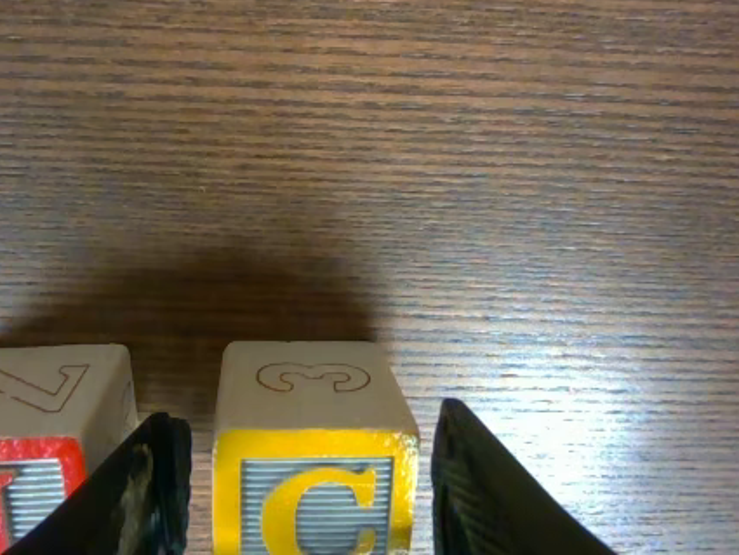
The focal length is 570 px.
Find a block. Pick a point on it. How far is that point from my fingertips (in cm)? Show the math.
Where the fingertips would meet: pixel (285, 442), depth ≈ 9.5 cm
Block: pixel (315, 435), depth ≈ 8.0 cm
Forward = object depth - fingertip depth = 8.0 - 9.5 = -1.5 cm
Right of the fingertips ≈ 0.4 cm
Down from the fingertips ≈ -0.6 cm
Distance = sqrt(forward^2 + right^2 + down^2) = sqrt((-1.5)^2 + 0.4^2 + (-0.6)^2) = 1.7 cm
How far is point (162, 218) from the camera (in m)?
0.101
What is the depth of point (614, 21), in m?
0.097
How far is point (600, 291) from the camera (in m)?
0.109
